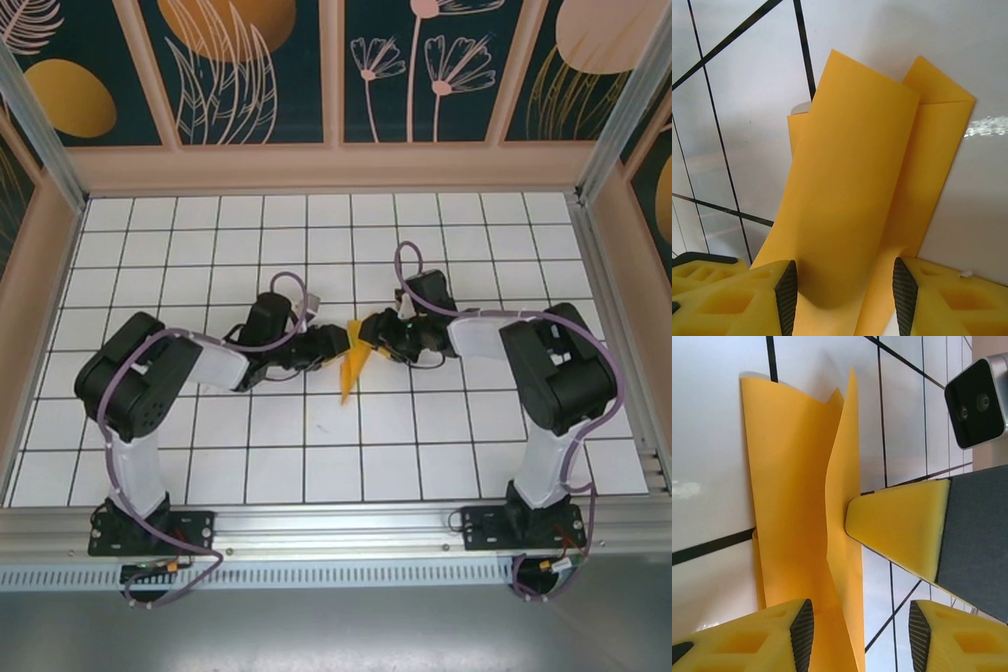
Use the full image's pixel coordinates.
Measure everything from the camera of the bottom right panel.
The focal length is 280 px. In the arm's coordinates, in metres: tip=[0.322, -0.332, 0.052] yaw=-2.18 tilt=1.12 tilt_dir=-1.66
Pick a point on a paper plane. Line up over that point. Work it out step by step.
Paper plane: at (794, 479)
Going straight down, the gripper lands at: (773, 593)
Error right in the image ~ 0.011 m
Error up in the image ~ 0.048 m
Image right, in the arm's axes = (cos(yaw), sin(yaw)) = (cos(-2.18), sin(-2.18)) = (-0.572, -0.820)
Image up, in the arm's axes = (-sin(yaw), cos(yaw)) = (0.820, -0.572)
Move = error right * image right + error up * image up = 0.011 * (-0.572, -0.820) + 0.048 * (0.820, -0.572) = (0.033, -0.036) m
Target = tip + move = (0.322, -0.332) + (0.033, -0.036) = (0.355, -0.368) m
Length of the move = sqrt(0.033**2 + (-0.036)**2) = 0.049 m
Lined up before the move (within 0.02 m)? 0.049 >= 0.02, so no
